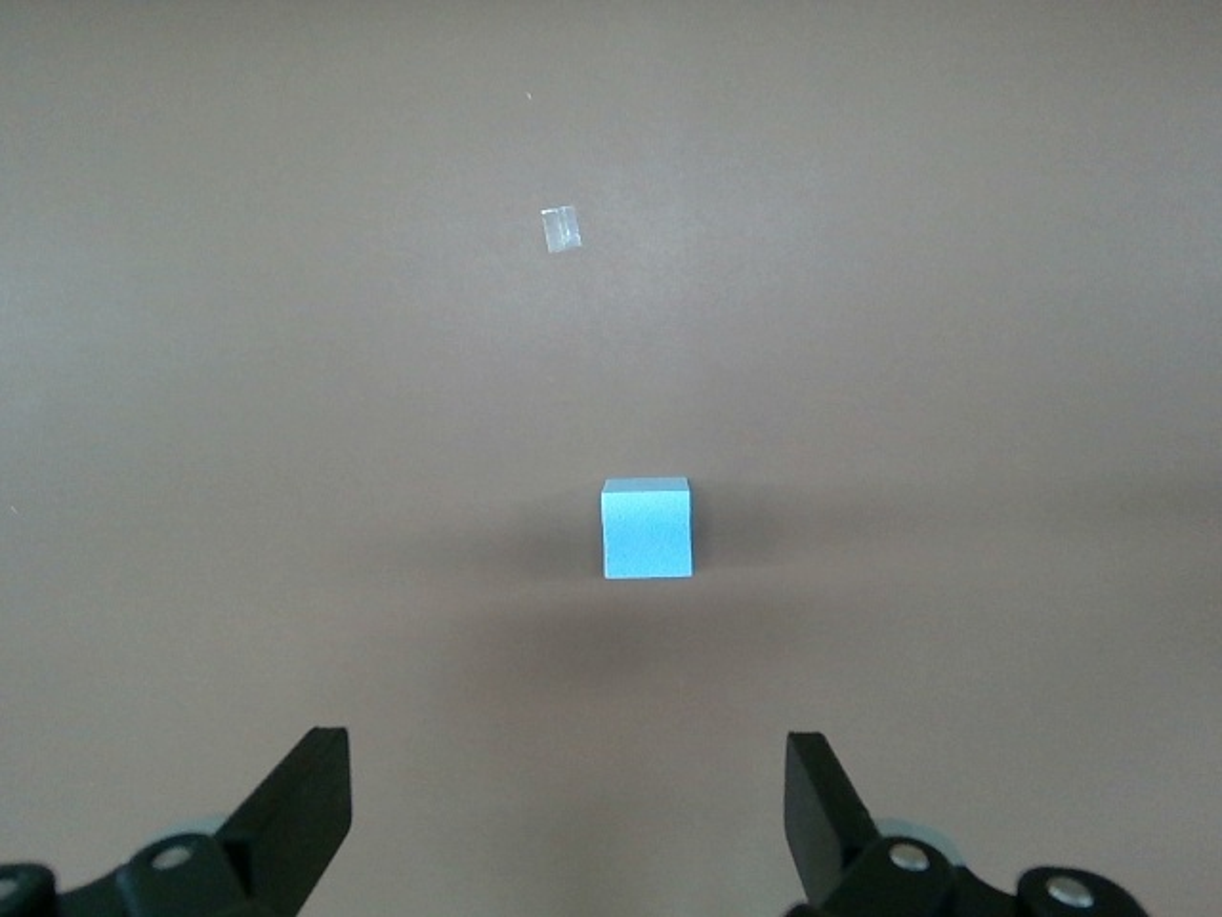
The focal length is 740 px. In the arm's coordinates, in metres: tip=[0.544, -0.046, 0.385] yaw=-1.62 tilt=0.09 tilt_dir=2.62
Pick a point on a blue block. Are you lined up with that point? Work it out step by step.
Blue block: at (646, 511)
Going straight down, the gripper lands at: (625, 460)
Error right in the picture ≈ 0.016 m
Error up in the picture ≈ -0.024 m
Picture right, in the arm's axes = (cos(yaw), sin(yaw)) = (cos(-1.62), sin(-1.62)) = (-0.049, -0.999)
Picture up, in the arm's axes = (-sin(yaw), cos(yaw)) = (0.999, -0.049)
Move = error right × picture right + error up × picture up = 0.016 × (-0.049, -0.999) + (-0.024) × (0.999, -0.049) = (-0.025, -0.015) m
New position = tip + move = (0.544, -0.046) + (-0.025, -0.015) = (0.519, -0.061) m
Length of the move = √((-0.025)² + (-0.015)²) = 0.029 m
Lined up (within 0.02 m)? 0.029 ≥ 0.02, so no
